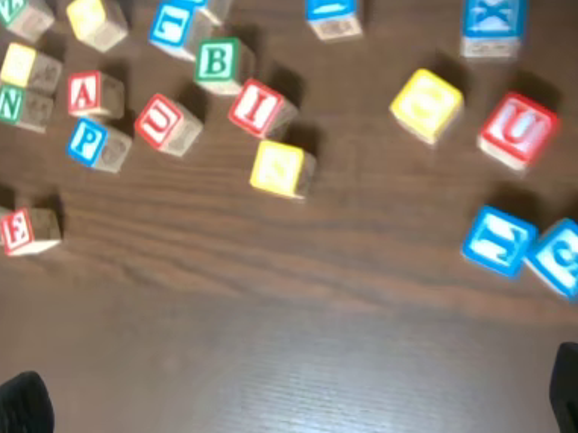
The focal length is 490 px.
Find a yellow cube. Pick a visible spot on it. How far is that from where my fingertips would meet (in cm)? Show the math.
Where the fingertips would meet: pixel (283, 400), depth ≈ 9.5 cm
Yellow cube: pixel (427, 107), depth ≈ 28.3 cm
Ahead = object depth − fingertip depth = 28.3 − 9.5 = 18.8 cm
Right of the fingertips ≈ 8.2 cm
Down from the fingertips ≈ -10.0 cm
Total distance = √(ahead² + right² + down²) = √(18.8² + 8.2² + (-10.0)²) = 22.8 cm
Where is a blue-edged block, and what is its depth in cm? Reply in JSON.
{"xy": [568, 259], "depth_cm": 25.4}
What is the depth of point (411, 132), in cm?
30.8
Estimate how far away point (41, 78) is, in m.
0.403
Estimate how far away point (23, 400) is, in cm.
8.7
